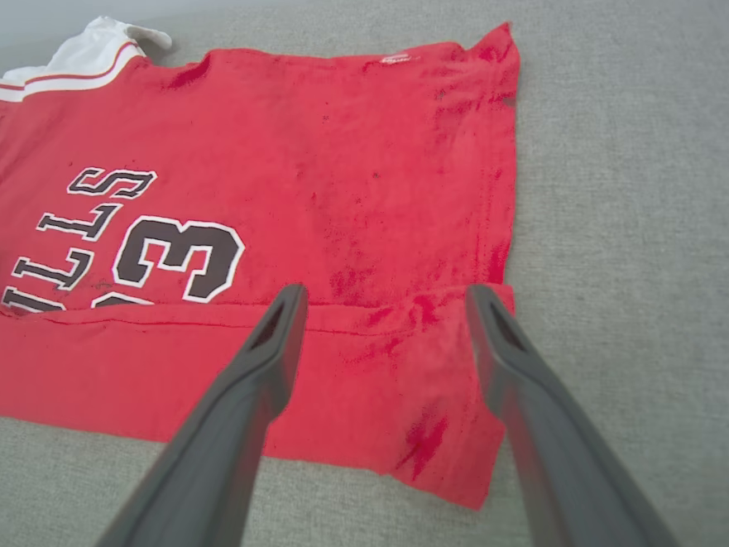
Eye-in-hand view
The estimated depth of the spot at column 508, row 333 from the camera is 9 centimeters.
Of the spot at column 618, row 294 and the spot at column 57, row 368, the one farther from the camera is the spot at column 57, row 368.
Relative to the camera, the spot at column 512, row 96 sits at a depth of 23 centimeters.
